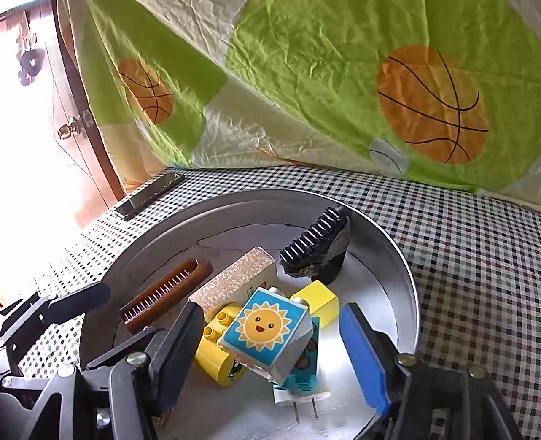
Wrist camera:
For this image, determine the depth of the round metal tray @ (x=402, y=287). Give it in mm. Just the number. 171
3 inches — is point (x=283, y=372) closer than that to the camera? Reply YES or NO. NO
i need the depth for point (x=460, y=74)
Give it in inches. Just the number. 8.4
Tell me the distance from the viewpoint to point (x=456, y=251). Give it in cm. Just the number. 23.9
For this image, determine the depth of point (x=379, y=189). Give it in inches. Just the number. 14.2
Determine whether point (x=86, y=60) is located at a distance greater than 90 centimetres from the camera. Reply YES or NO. NO
